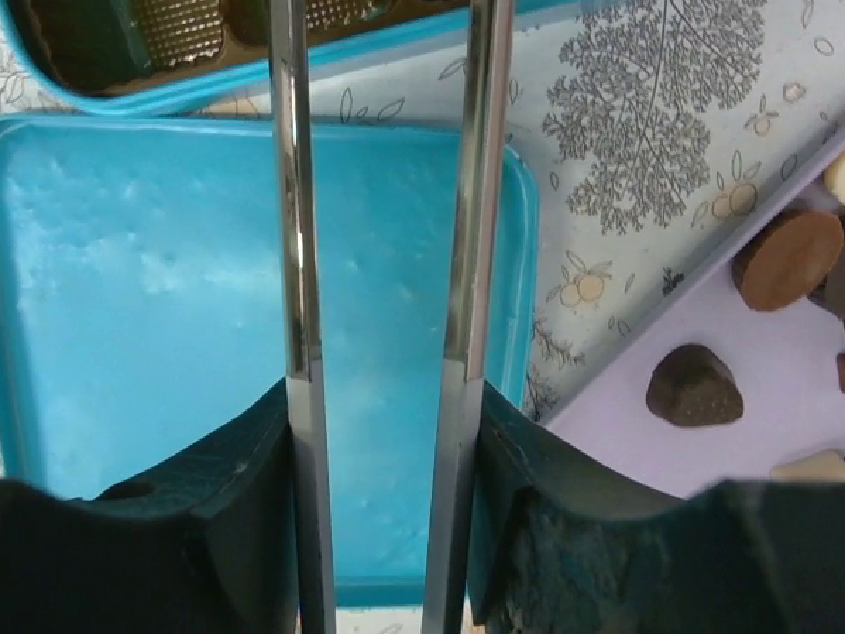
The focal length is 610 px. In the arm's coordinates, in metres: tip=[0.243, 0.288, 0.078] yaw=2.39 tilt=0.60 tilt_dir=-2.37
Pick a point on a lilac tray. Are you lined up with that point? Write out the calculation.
Lilac tray: pixel (779, 348)
Spot straight below the gripper: (380, 302)
Offset right in the picture ≈ 0.148 m
Offset up in the picture ≈ -0.021 m
Picture right, in the arm's axes = (cos(yaw), sin(yaw)) = (cos(2.39), sin(2.39)) = (-0.731, 0.683)
Picture up, in the arm's axes = (-sin(yaw), cos(yaw)) = (-0.683, -0.731)
Move = offset right × picture right + offset up × picture up = 0.148 × (-0.731, 0.683) + (-0.021) × (-0.683, -0.731) = (-0.094, 0.116) m
New position = tip + move = (0.243, 0.288) + (-0.094, 0.116) = (0.149, 0.404) m
Distance to move = √((-0.094)² + 0.116²) = 0.149 m
Lined up (within 0.02 m)? 0.149 ≥ 0.02, so no
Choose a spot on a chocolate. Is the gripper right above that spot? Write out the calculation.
Chocolate: pixel (696, 400)
Spot straight below the gripper: (380, 302)
Offset right in the picture ≈ 0.110 m
Offset up in the picture ≈ -0.034 m
Picture right, in the arm's axes = (cos(yaw), sin(yaw)) = (cos(2.39), sin(2.39)) = (-0.731, 0.683)
Picture up, in the arm's axes = (-sin(yaw), cos(yaw)) = (-0.683, -0.731)
Move = offset right × picture right + offset up × picture up = 0.110 × (-0.731, 0.683) + (-0.034) × (-0.683, -0.731) = (-0.057, 0.100) m
New position = tip + move = (0.243, 0.288) + (-0.057, 0.100) = (0.186, 0.388) m
Distance to move = √((-0.057)² + 0.100²) = 0.115 m
Lined up (within 0.02 m)? 0.115 ≥ 0.02, so no
